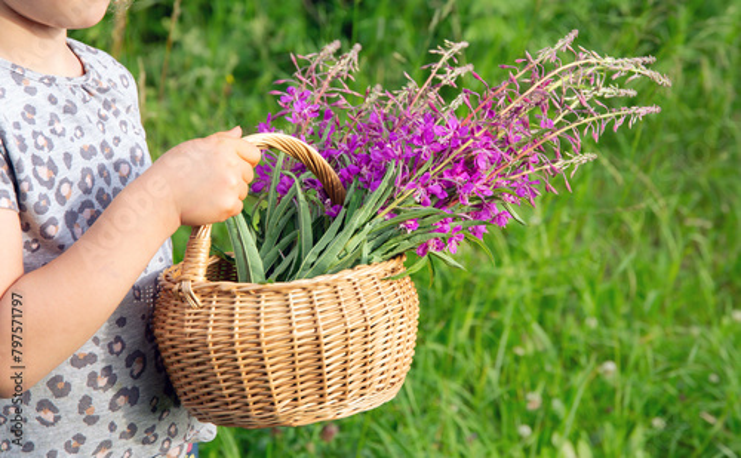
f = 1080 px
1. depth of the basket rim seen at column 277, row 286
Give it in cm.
That's 84.8 centimeters.
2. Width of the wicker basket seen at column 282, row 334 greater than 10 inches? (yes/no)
No.
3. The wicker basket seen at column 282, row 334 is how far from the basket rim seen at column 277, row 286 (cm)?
That's roughly 3.7 centimeters.
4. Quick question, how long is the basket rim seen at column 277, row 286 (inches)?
7.7 inches or so.
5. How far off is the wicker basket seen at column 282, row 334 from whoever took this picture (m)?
Close to 0.844 meters.
